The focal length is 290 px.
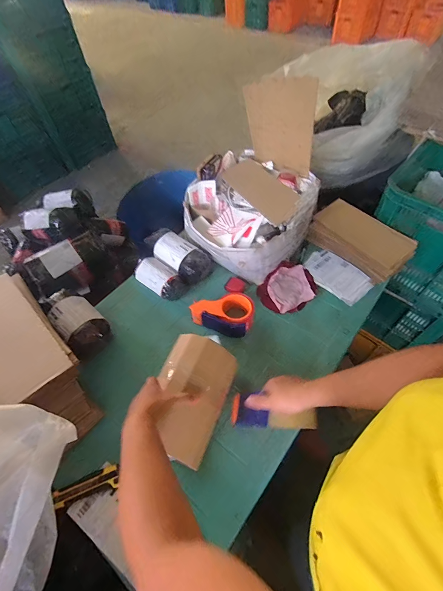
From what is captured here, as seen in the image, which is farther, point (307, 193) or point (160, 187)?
point (160, 187)

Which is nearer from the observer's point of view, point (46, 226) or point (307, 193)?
point (307, 193)

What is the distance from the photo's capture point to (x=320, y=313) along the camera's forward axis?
0.753 m

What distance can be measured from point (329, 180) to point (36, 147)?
2358 millimetres

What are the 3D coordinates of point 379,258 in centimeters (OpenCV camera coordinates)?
(39.9, -9.4, 73.0)

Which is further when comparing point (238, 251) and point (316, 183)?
point (316, 183)

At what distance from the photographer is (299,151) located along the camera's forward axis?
822mm

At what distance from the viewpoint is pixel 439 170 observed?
1.040m

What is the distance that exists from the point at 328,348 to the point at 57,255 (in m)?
0.842

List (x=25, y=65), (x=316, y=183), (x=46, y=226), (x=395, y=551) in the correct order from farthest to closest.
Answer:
1. (x=25, y=65)
2. (x=46, y=226)
3. (x=316, y=183)
4. (x=395, y=551)

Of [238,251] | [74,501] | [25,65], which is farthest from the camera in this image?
[25,65]

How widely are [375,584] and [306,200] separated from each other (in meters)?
0.723

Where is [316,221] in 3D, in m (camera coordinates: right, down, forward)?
(0.273, -0.212, 0.827)

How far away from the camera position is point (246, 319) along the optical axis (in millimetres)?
717

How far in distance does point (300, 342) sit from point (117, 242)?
2.627ft

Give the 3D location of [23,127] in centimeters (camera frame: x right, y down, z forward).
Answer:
(-148.5, -125.9, 216.3)

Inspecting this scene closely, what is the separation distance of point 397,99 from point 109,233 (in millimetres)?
1052

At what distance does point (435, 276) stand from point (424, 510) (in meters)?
0.817

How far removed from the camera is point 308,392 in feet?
1.526

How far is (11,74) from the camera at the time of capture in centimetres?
200.6

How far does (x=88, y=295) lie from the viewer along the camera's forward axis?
987 mm

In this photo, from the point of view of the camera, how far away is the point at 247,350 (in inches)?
28.22

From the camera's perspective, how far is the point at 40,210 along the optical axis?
957 millimetres
